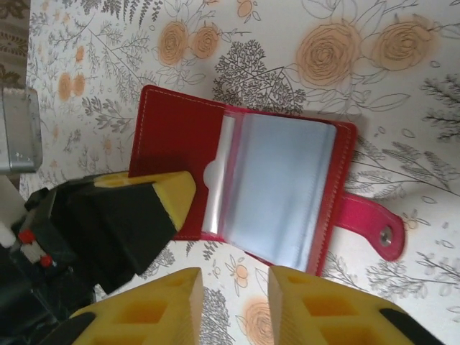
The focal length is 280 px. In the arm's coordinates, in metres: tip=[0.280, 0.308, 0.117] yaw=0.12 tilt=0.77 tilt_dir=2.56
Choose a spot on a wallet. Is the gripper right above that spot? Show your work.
Wallet: pixel (269, 172)
Going straight down, the gripper lands at: (329, 232)
Error right in the picture ≈ -0.040 m
Error up in the picture ≈ 0.038 m
Picture right, in the arm's axes = (cos(yaw), sin(yaw)) = (cos(0.12), sin(0.12)) = (0.993, 0.120)
Picture up, in the arm's axes = (-sin(yaw), cos(yaw)) = (-0.120, 0.993)
Move = error right × picture right + error up × picture up = -0.040 × (0.993, 0.120) + 0.038 × (-0.120, 0.993) = (-0.044, 0.033) m
New position = tip + move = (0.280, 0.308) + (-0.044, 0.033) = (0.236, 0.341) m
Distance to move = √((-0.044)² + 0.033²) = 0.055 m
Lined up (within 0.02 m)? 0.055 ≥ 0.02, so no
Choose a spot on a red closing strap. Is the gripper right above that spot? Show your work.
Red closing strap: pixel (363, 217)
Going straight down, the gripper lands at: (329, 232)
Error right in the picture ≈ 0.018 m
Error up in the picture ≈ 0.010 m
Picture right, in the arm's axes = (cos(yaw), sin(yaw)) = (cos(0.12), sin(0.12)) = (0.993, 0.120)
Picture up, in the arm's axes = (-sin(yaw), cos(yaw)) = (-0.120, 0.993)
Move = error right × picture right + error up × picture up = 0.018 × (0.993, 0.120) + 0.010 × (-0.120, 0.993) = (0.017, 0.012) m
New position = tip + move = (0.280, 0.308) + (0.017, 0.012) = (0.297, 0.320) m
Distance to move = √(0.017² + 0.012²) = 0.021 m
Lined up (within 0.02 m)? 0.021 ≥ 0.02, so no
